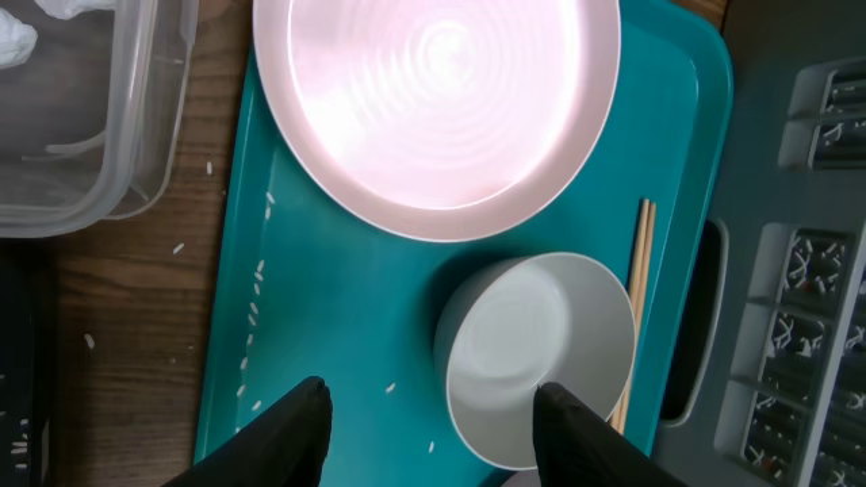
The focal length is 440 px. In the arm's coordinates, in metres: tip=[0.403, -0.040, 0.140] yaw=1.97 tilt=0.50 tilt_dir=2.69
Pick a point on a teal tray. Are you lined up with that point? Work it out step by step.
Teal tray: at (359, 283)
Going straight down, the gripper lands at: (326, 273)
Offset right in the picture ≈ 0.017 m
Offset up in the picture ≈ -0.006 m
Picture right, in the arm's axes = (cos(yaw), sin(yaw)) = (cos(1.97), sin(1.97)) = (-0.389, 0.921)
Picture up, in the arm's axes = (-sin(yaw), cos(yaw)) = (-0.921, -0.389)
Move = offset right × picture right + offset up × picture up = 0.017 × (-0.389, 0.921) + (-0.006) × (-0.921, -0.389) = (-0.001, 0.018) m
New position = tip + move = (0.403, -0.040) + (-0.001, 0.018) = (0.402, -0.022) m
Length of the move = √((-0.001)² + 0.018²) = 0.018 m
Lined up (within 0.02 m)? 0.018 < 0.02, so yes
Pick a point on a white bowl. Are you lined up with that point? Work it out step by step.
White bowl: at (536, 322)
Going straight down, the gripper lands at: (326, 273)
Offset right in the picture ≈ 0.127 m
Offset up in the picture ≈ -0.037 m
Picture right, in the arm's axes = (cos(yaw), sin(yaw)) = (cos(1.97), sin(1.97)) = (-0.389, 0.921)
Picture up, in the arm's axes = (-sin(yaw), cos(yaw)) = (-0.921, -0.389)
Move = offset right × picture right + offset up × picture up = 0.127 × (-0.389, 0.921) + (-0.037) × (-0.921, -0.389) = (-0.015, 0.131) m
New position = tip + move = (0.403, -0.040) + (-0.015, 0.131) = (0.388, 0.091) m
Length of the move = √((-0.015)² + 0.131²) = 0.132 m
Lined up (within 0.02 m)? 0.132 ≥ 0.02, so no
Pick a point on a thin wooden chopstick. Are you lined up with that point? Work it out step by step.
Thin wooden chopstick: at (642, 257)
Going straight down, the gripper lands at: (326, 273)
Offset right in the picture ≈ 0.214 m
Offset up in the picture ≈ -0.001 m
Picture right, in the arm's axes = (cos(yaw), sin(yaw)) = (cos(1.97), sin(1.97)) = (-0.389, 0.921)
Picture up, in the arm's axes = (-sin(yaw), cos(yaw)) = (-0.921, -0.389)
Move = offset right × picture right + offset up × picture up = 0.214 × (-0.389, 0.921) + (-0.001) × (-0.921, -0.389) = (-0.082, 0.197) m
New position = tip + move = (0.403, -0.040) + (-0.082, 0.197) = (0.321, 0.157) m
Length of the move = √((-0.082)² + 0.197²) = 0.213 m
Lined up (within 0.02 m)? 0.213 ≥ 0.02, so no
